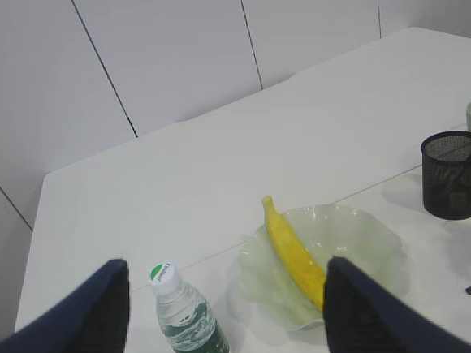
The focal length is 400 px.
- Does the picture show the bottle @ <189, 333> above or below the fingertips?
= below
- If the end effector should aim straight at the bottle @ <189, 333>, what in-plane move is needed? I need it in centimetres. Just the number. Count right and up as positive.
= (-3.5, -23.2)
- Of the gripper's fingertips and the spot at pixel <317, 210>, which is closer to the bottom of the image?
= the gripper's fingertips
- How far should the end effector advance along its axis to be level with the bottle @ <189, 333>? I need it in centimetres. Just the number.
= 24.1
